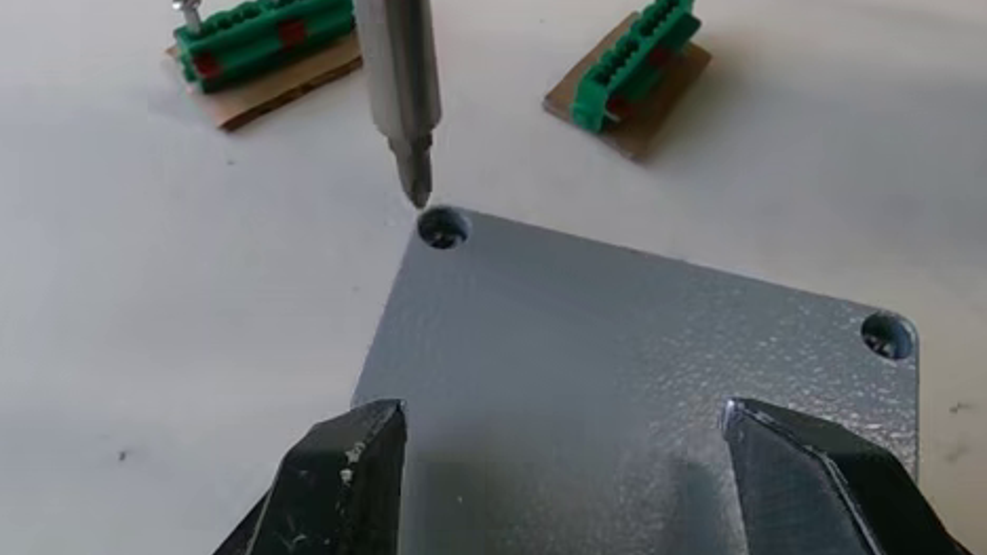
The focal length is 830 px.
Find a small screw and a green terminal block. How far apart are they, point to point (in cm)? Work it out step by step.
Small screw: pixel (186, 3), depth ≈ 19.1 cm
Green terminal block: pixel (627, 70), depth ≈ 19.9 cm
Offset across the image ≈ 10.4 cm
Depth offset = 19.9 - 19.1 = 0.8 cm
Total distance = √(offset across the image² + depth offset²) = √(10.4² + 0.8²) = 10.4 cm
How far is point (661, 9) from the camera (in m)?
0.210
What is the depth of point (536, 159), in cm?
20.3
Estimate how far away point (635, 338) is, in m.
0.112
